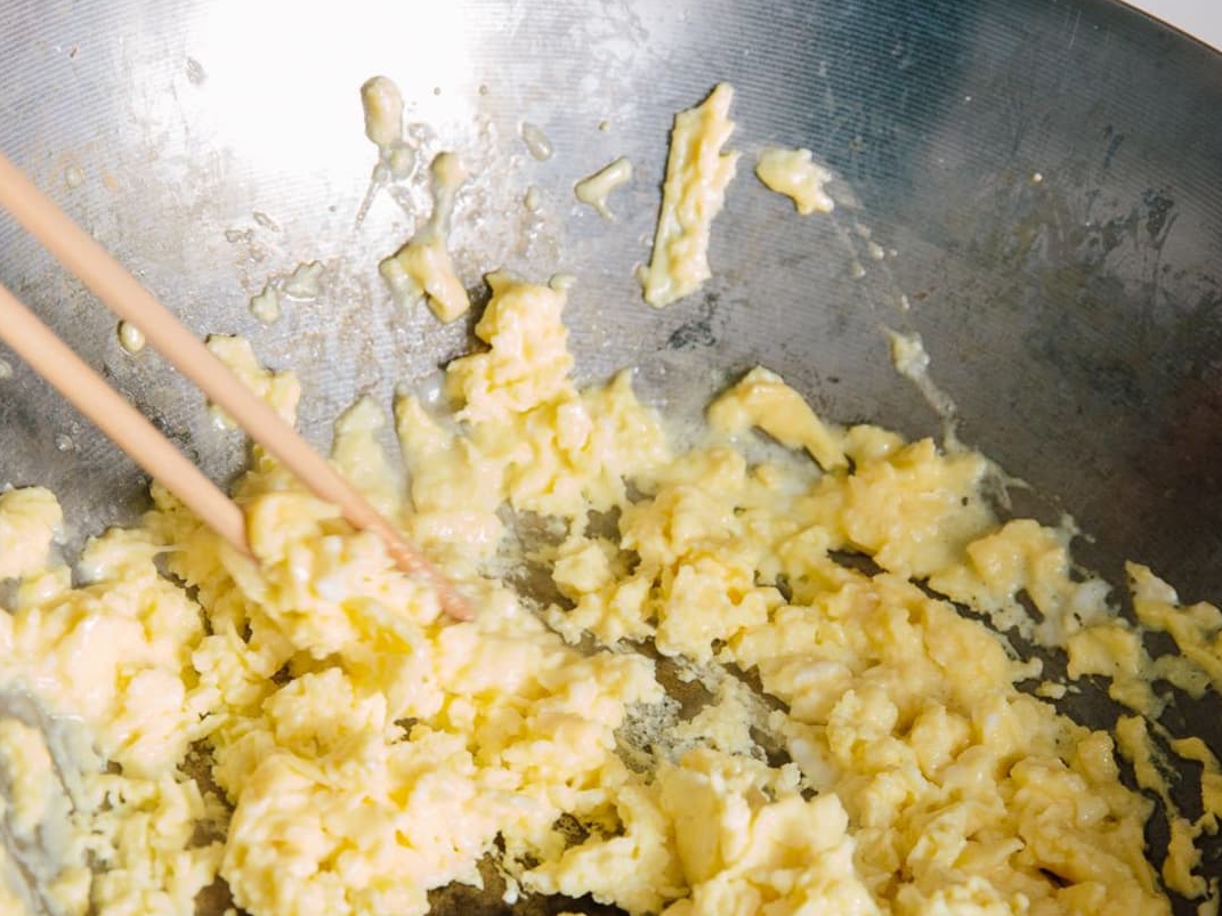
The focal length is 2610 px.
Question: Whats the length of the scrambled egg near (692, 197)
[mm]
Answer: 54 millimeters

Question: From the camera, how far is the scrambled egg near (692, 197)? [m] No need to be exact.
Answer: 0.62 meters

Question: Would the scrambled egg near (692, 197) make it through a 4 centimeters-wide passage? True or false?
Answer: true

